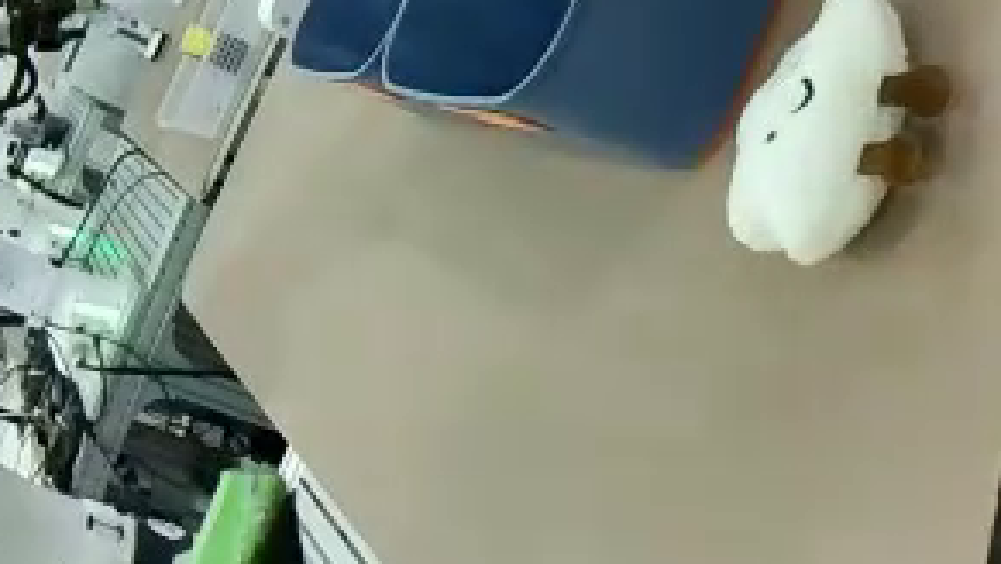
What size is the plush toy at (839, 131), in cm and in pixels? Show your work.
True size: about 8.8 cm
Endpoints: (752, 246), (902, 49)
Apparent size = sqrt((902 - 752)^2 + (246 - 49)^2) = 248 px
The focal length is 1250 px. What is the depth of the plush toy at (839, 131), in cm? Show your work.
Depth = focal length * true size / apparent size = 1250 * 8.8 / 248 = 44.4 cm
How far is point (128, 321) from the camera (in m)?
2.01
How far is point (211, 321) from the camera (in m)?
1.05
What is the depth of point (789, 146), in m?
0.42
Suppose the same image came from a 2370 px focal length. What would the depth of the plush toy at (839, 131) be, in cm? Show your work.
Depth = focal length * true size / apparent size = 2370 * 8.8 / 248 = 84.1 cm
